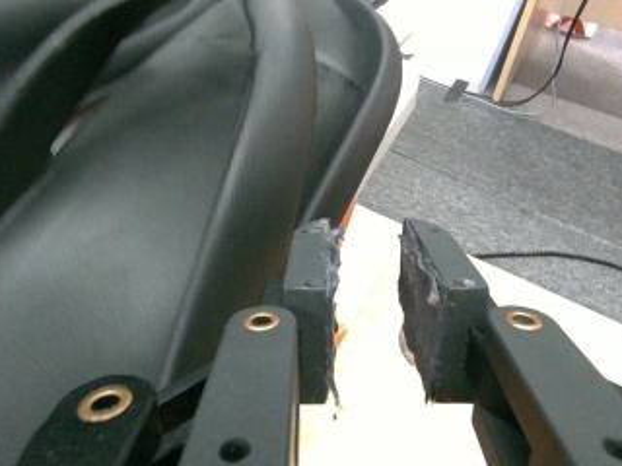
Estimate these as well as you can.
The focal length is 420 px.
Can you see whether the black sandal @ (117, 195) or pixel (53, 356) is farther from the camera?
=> The black sandal @ (117, 195) is further.
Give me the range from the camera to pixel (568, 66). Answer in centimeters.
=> 154.5 cm or so.
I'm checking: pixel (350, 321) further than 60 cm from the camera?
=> No.
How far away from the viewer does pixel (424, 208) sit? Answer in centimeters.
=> Depth: 118.7 cm.
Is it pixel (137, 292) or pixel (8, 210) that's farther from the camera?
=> Pixel (8, 210) is further away.
